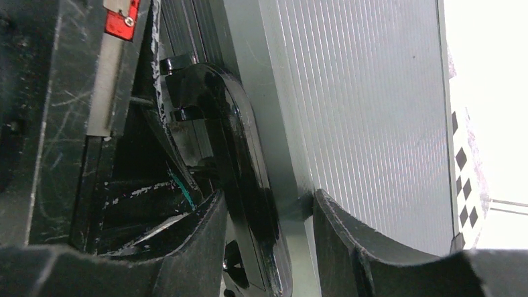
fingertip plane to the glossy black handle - 0.9in
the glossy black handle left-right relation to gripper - left
